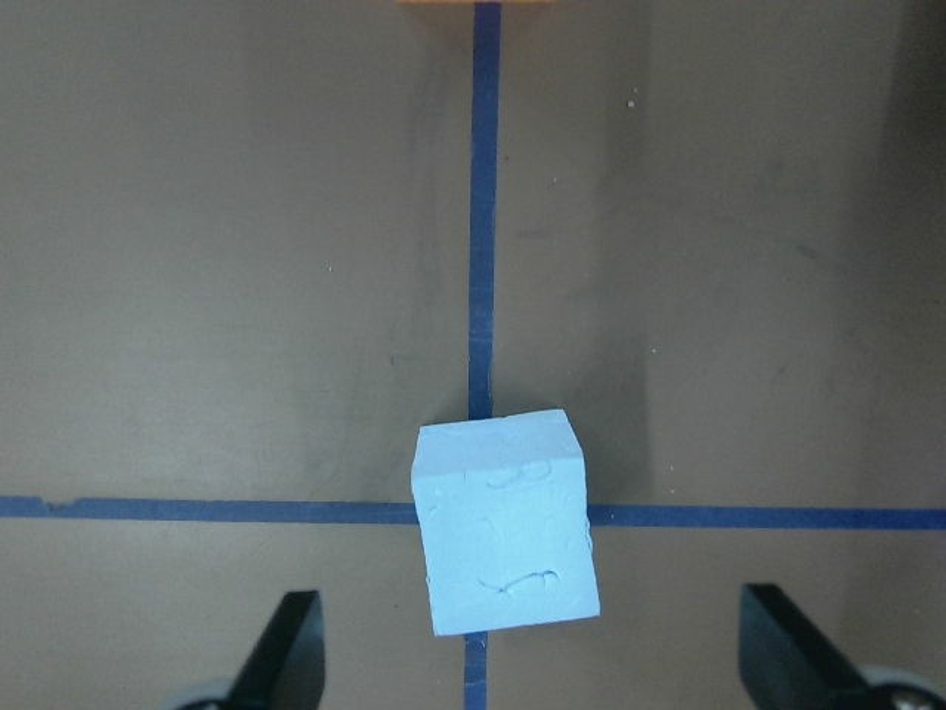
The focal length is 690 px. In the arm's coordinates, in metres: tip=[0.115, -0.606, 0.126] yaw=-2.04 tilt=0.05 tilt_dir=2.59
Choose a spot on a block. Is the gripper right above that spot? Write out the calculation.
Block: at (497, 484)
Where the gripper would land: (512, 492)
Offset right in the image ≈ -0.005 m
Offset up in the image ≈ 0.003 m
Image right, in the arm's axes = (cos(yaw), sin(yaw)) = (cos(-2.04), sin(-2.04)) = (-0.452, -0.892)
Image up, in the arm's axes = (-sin(yaw), cos(yaw)) = (0.892, -0.452)
Move = offset right × image right + offset up × image up = -0.005 × (-0.452, -0.892) + 0.003 × (0.892, -0.452) = (0.005, 0.003) m
New position = tip + move = (0.115, -0.606) + (0.005, 0.003) = (0.120, -0.603) m
Length of the move = √(0.005² + 0.003²) = 0.006 m
Lined up (within 0.02 m)? 0.006 < 0.02, so yes
